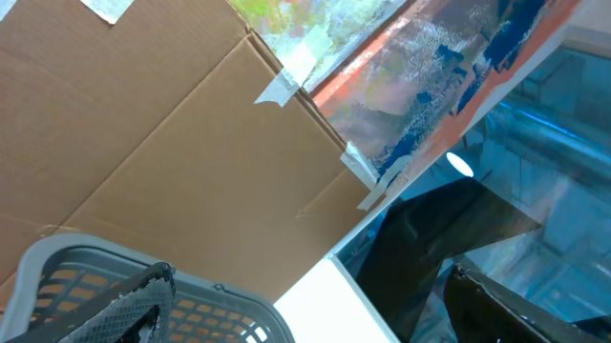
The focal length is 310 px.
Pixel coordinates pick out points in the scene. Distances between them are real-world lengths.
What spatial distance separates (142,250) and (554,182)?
9.714 ft

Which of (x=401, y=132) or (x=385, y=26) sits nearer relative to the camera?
(x=385, y=26)

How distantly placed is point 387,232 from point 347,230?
167mm

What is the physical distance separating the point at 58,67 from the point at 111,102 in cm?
6.4

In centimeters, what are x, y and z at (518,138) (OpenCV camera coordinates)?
(176.4, -27.7, 257.0)

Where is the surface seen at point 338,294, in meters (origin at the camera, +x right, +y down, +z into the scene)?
(0.084, 0.339, 0.851)

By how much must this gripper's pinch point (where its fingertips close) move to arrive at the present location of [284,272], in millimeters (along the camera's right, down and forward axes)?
(-63, 236, 737)

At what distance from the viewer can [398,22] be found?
1.843 feet

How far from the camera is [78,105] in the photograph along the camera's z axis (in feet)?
1.260

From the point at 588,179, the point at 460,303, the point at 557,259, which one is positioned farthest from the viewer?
the point at 557,259

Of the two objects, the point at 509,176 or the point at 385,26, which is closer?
the point at 385,26

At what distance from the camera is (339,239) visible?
34.53 inches

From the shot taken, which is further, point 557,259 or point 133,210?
point 557,259

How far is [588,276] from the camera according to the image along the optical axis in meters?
2.555

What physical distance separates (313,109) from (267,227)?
288 mm

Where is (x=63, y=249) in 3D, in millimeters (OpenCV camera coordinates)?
(-262, 83, 329)

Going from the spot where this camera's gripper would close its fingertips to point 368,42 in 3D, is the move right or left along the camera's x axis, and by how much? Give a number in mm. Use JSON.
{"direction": "right", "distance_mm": 111}

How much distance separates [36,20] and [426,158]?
82.4 cm

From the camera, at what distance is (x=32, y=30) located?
1.067ft

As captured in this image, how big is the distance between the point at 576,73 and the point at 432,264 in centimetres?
179.3

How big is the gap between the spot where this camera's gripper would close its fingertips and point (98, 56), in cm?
40.5

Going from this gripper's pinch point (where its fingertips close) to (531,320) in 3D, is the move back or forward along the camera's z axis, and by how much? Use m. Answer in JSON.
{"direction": "back", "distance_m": 0.033}

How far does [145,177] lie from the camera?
0.485 m

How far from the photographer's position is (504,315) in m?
0.068

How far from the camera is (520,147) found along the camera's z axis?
8.532 ft

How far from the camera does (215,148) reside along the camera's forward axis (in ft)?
1.696

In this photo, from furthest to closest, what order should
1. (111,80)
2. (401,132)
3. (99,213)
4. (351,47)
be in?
1. (401,132)
2. (351,47)
3. (99,213)
4. (111,80)
